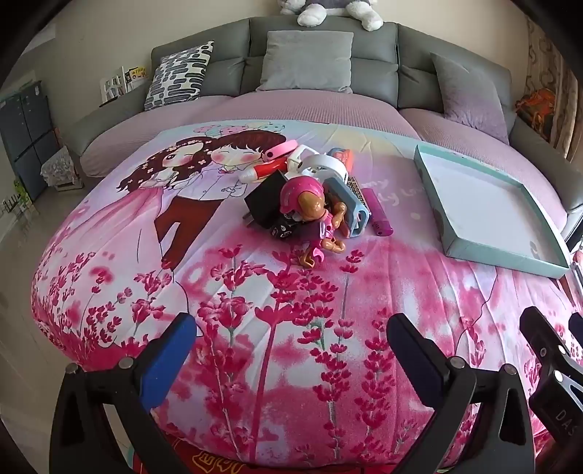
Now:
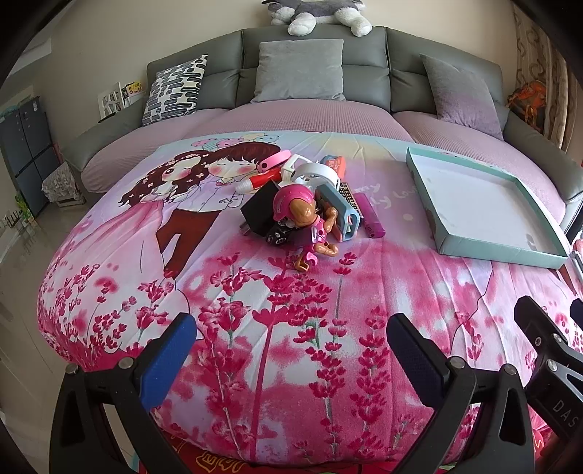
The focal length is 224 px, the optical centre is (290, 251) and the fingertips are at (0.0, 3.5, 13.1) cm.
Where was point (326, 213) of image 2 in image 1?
[335, 208]
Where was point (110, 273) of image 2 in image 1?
[105, 262]
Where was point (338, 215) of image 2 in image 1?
[347, 210]
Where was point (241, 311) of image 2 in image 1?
[243, 307]
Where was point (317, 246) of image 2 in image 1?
[324, 242]
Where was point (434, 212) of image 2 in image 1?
[442, 212]
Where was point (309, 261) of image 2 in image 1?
[315, 258]
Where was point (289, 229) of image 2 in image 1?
[295, 223]
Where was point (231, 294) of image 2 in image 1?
[232, 289]
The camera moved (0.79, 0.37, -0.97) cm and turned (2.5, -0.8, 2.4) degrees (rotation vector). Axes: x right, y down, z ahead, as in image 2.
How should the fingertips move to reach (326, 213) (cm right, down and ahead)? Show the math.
In image 1: (335, 208)
Lens distortion: small
Without the rotation = (335, 208) rotated by (-2.5, 0.8, -2.4) degrees = (336, 216)
Shift in x = 336 - 326 = 10 px
Pixels from centre = 336 - 290 = 46 px
Depth = (focal length * move right - pixels from centre * move ahead) / shift = (224 * 0.79 - 46 * (-0.97)) / 10 = (176.96 - (-44.62)) / 10 = 221.58 / 10 = 22.2 cm
Right of the camera = (x - centre x) * depth / focal length = (326 - 290) * 22.2 / 224 = 3.6 cm
Down from the camera = (y - centre y) * depth / focal length = (213 - 251) * 22.2 / 224 = -3.8 cm
From the fingertips = (right, down, depth) - fingertips = (3.6, -3.8, 22.2) - (0.0, 3.5, 13.1) = (3.6, -7.3, 9.1) cm
Between the fingers? no
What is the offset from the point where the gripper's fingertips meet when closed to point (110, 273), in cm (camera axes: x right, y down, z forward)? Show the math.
In image 1: (105, 262)
Lens distortion: too large to triangulate
Depth ~ 21.4 cm
Right of the camera ~ -22.7 cm
Down from the camera ~ 2.8 cm
From the fingertips = (right, down, depth) - fingertips = (-22.7, 2.8, 21.4) - (0.0, 3.5, 13.1) = (-22.7, -0.7, 8.3) cm
Between the fingers? no
